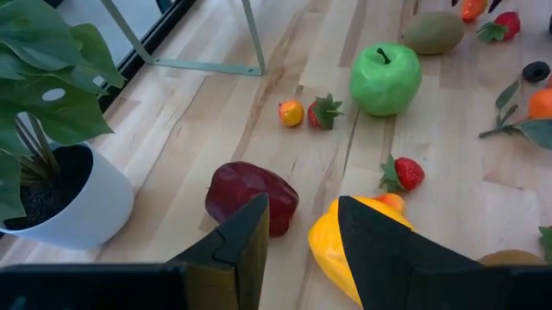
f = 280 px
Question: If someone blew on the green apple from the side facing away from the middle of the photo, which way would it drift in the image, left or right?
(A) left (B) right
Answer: (A)

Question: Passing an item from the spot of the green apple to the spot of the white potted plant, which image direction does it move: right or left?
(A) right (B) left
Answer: (B)

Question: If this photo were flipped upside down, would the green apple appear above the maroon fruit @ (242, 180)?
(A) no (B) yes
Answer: (A)

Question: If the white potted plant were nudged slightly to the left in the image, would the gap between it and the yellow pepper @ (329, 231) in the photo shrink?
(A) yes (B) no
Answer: (B)

